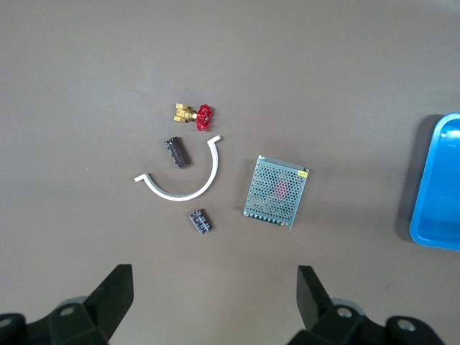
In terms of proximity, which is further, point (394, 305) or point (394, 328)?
point (394, 305)

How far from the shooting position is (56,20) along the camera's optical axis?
0.554 metres

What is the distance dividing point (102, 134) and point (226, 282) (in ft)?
1.385

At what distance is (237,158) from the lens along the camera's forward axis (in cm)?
57.9

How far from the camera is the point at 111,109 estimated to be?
577mm

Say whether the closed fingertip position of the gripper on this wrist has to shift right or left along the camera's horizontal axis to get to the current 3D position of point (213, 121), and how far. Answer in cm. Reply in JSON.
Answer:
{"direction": "left", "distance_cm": 2.7}

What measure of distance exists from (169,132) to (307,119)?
283 millimetres

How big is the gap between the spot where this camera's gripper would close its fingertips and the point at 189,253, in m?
0.475

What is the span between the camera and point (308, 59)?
54.1 centimetres

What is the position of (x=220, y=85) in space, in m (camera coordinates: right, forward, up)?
(-0.024, 0.558, 0.180)

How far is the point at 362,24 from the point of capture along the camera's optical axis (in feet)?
1.723

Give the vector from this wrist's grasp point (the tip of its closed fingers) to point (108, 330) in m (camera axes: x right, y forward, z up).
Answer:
(-0.045, -0.041, -0.007)

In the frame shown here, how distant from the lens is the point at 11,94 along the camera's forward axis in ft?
1.911

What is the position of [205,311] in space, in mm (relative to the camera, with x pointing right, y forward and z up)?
(-62, 638, -311)

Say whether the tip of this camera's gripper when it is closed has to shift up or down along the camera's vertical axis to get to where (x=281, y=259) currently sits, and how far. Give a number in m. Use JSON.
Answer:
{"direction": "down", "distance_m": 0.120}

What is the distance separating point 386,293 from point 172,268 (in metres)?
0.476

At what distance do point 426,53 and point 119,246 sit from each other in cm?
74.6

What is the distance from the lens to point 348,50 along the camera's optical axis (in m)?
0.534

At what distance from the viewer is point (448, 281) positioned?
596 mm

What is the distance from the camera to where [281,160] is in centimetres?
57.5

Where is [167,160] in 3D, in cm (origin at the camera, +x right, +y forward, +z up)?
(-13.7, 58.8, 3.3)

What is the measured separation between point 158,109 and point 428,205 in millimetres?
589

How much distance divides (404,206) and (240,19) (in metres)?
0.503

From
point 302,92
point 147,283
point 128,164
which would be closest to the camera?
point 302,92

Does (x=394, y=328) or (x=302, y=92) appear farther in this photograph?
(x=302, y=92)

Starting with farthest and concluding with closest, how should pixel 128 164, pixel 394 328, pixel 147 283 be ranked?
1. pixel 147 283
2. pixel 128 164
3. pixel 394 328

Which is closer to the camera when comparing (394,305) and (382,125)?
(382,125)
